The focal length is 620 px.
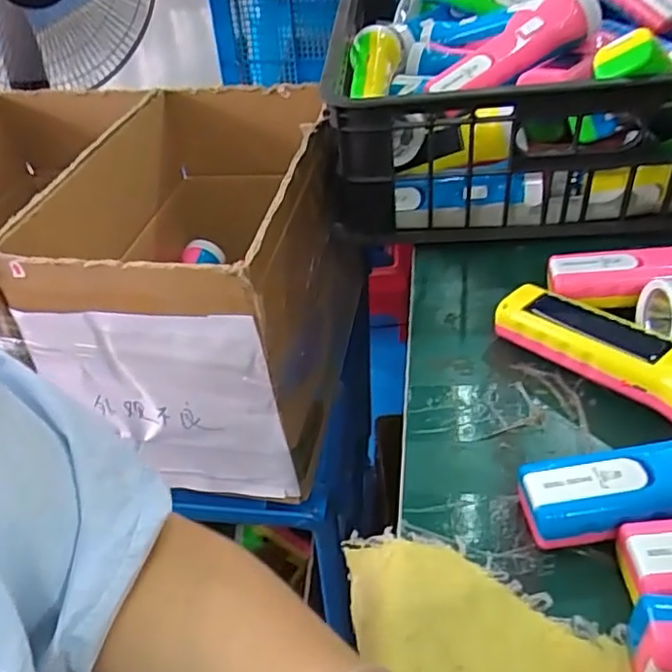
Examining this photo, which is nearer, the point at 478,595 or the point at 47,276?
the point at 478,595

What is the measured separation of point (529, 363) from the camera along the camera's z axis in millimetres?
440

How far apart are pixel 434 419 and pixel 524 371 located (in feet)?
0.251

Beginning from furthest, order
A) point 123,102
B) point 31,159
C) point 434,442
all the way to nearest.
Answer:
point 31,159, point 123,102, point 434,442

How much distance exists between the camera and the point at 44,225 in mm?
671

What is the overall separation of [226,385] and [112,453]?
7.61 inches

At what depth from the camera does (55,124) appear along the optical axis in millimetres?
743

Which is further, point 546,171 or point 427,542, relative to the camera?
point 546,171

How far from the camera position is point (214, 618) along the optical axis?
25.7 cm

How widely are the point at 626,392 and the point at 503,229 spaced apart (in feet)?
0.688

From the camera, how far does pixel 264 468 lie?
0.546 m

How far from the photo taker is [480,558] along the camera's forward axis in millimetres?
335

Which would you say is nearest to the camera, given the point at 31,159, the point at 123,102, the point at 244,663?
the point at 244,663

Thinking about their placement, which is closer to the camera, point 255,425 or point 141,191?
point 255,425

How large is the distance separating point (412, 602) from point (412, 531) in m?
0.041

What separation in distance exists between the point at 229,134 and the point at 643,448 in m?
0.566

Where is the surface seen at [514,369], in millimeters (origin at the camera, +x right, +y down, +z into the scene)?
(124, 23, 438)

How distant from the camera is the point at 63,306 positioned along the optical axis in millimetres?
463

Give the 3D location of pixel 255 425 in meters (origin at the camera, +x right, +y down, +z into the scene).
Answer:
(-0.066, 0.073, 0.503)

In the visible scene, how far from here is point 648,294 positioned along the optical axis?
42.9cm

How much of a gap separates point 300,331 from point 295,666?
32.4 cm

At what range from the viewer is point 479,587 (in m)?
0.321

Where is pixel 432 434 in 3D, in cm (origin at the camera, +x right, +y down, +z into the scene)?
(6.2, 6.3, 40.5)
